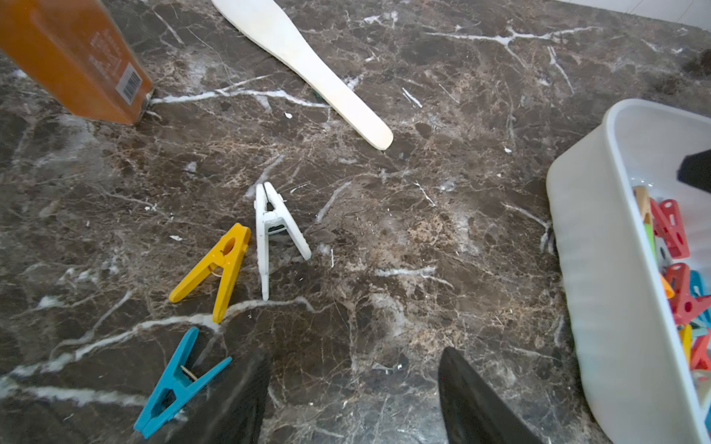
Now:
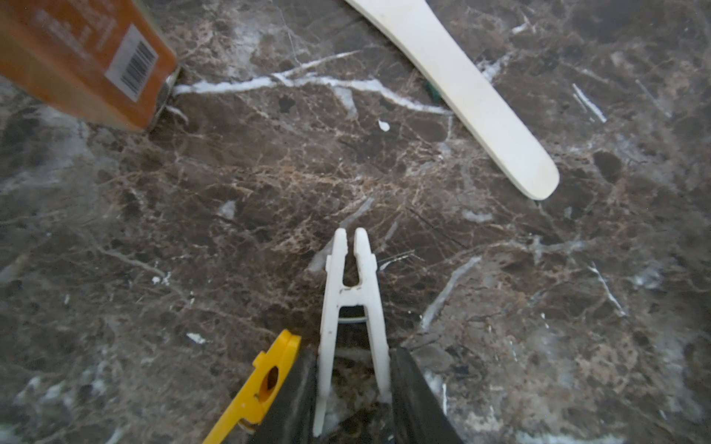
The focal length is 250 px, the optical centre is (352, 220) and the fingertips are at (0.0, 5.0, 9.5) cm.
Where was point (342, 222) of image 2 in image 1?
[265, 169]
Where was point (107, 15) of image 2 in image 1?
[118, 57]
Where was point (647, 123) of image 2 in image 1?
[446, 107]
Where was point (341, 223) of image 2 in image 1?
[264, 169]
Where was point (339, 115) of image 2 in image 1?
[260, 111]
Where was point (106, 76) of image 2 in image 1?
[116, 89]
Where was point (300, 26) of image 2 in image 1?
[232, 62]
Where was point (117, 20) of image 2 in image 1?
[122, 60]
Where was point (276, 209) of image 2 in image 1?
[223, 164]
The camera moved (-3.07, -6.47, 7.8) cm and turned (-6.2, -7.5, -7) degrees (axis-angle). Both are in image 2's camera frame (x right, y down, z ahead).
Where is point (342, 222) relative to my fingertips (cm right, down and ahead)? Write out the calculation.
Same point in image 1: (265, 169)
Lens distortion: small
Without the rotation = (265, 169) rotated by (6.2, 7.5, 7) degrees = (307, 134)
Disparity in y = 134 - 222 = -88 px
Pixels from centre = 134 - 220 = -86 px
Depth = (focal length × move down - pixels from centre × move ahead) / disparity = (250 × (-6.47) - (-86) × 7.8) / (-88) = (-1617.5 - (-670.8)) / (-88) = -946.7 / (-88) = 10.8 cm
Right of the camera = (x - centre x) × depth / focal length = (342 - 352) × 10.8 / 250 = -0.4 cm
Down from the camera = (y - centre y) × depth / focal length = (222 - 220) × 10.8 / 250 = 0.1 cm
From the fingertips = (right, down, depth) - fingertips = (-0.4, 0.1, 10.8) - (0.0, 5.0, 9.5) = (-0.4, -4.9, 1.3) cm
Between the fingers? no
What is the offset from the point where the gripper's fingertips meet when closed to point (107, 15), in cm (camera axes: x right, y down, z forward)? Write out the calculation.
Same point in image 1: (118, 57)
Lens distortion: small
Without the rotation = (118, 57) rotated by (6.2, 7.5, 7) degrees = (179, 10)
Disparity in x = 179 - 107 = 72 px
Pixels from centre = 179 - 352 = -173 px
Depth = (focal length × move right - pixels from centre × move ahead) / disparity = (250 × (-3.07) - (-173) × 7.8) / 72 = (-767.5 - (-1349.4)) / 72 = 581.9 / 72 = 8.1 cm
Right of the camera ≈ -7.9 cm
Down from the camera ≈ -6.3 cm
From the fingertips = (right, down, depth) - fingertips = (-7.9, -6.3, 8.1) - (0.0, 5.0, 9.5) = (-7.9, -11.3, -1.4) cm
Between the fingers? no
